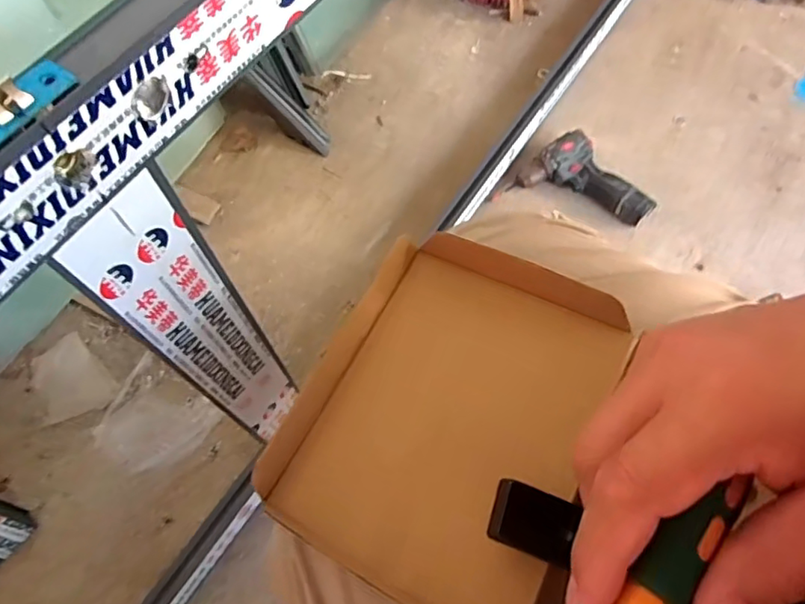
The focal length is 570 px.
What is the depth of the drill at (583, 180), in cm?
101.0
